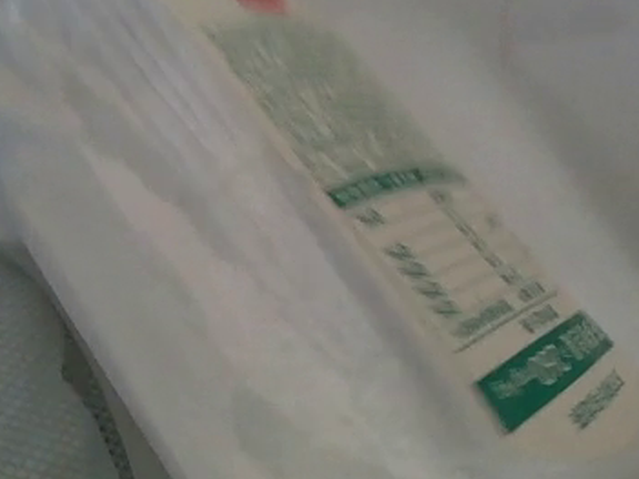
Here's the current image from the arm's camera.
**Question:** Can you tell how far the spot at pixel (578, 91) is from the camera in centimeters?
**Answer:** ~12.3 centimetres

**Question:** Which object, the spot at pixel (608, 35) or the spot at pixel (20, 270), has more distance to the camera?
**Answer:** the spot at pixel (20, 270)

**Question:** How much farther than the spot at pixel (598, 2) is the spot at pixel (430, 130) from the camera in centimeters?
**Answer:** ~2.4 centimetres

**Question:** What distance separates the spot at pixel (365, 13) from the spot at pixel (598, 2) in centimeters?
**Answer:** ~5.0 centimetres

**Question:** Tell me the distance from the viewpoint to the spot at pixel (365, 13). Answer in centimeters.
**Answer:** ~15.3 centimetres

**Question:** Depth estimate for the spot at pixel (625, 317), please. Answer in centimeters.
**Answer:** ~12.0 centimetres

